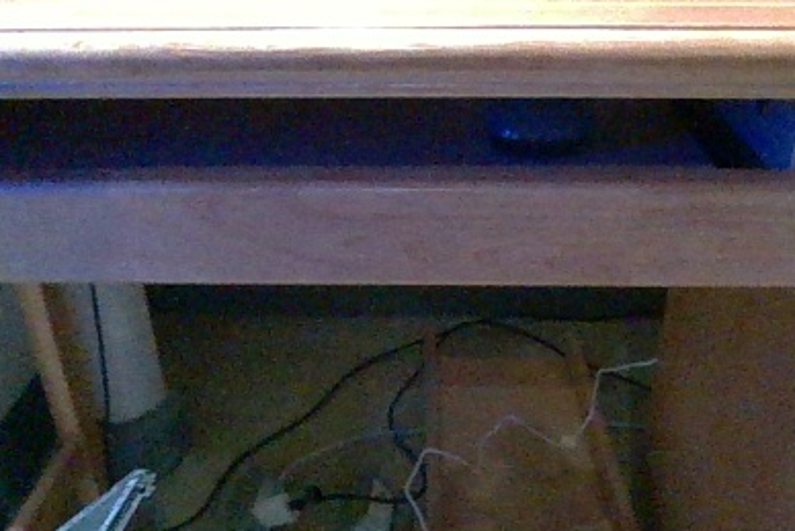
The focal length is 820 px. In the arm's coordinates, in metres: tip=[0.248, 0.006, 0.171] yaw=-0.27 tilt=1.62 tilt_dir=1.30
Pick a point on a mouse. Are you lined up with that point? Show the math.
Mouse: at (541, 128)
Going straight down, the gripper lands at: (484, 504)
Gap right in the image ~ 0.042 m
Gap up in the image ~ 0.271 m
Image right, in the arm's axes = (cos(yaw), sin(yaw)) = (cos(-0.27), sin(-0.27)) = (0.964, -0.267)
Image up, in the arm's axes = (-sin(yaw), cos(yaw)) = (0.267, 0.964)
Move = gap right * image right + gap up * image up = 0.042 * (0.964, -0.267) + 0.271 * (0.267, 0.964) = (0.113, 0.250) m
New position = tip + move = (0.248, 0.006) + (0.113, 0.250) = (0.361, 0.256) m
Distance to move = sqrt(0.113**2 + 0.250**2) = 0.274 m
Lined up (within 0.02 m)? 0.274 >= 0.02, so no
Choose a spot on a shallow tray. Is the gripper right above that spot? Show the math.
Shallow tray: at (298, 226)
Going straight down, the gripper lands at: (484, 504)
Gap right in the image ~ -0.063 m
Gap up in the image ~ 0.246 m
Image right, in the arm's axes = (cos(yaw), sin(yaw)) = (cos(-0.27), sin(-0.27)) = (0.964, -0.267)
Image up, in the arm's axes = (-sin(yaw), cos(yaw)) = (0.267, 0.964)
Move = gap right * image right + gap up * image up = -0.063 * (0.964, -0.267) + 0.246 * (0.267, 0.964) = (0.005, 0.254) m
New position = tip + move = (0.248, 0.006) + (0.005, 0.254) = (0.253, 0.260) m
Distance to move = sqrt(0.005**2 + 0.254**2) = 0.254 m
Lined up (within 0.02 m)? 0.254 >= 0.02, so no
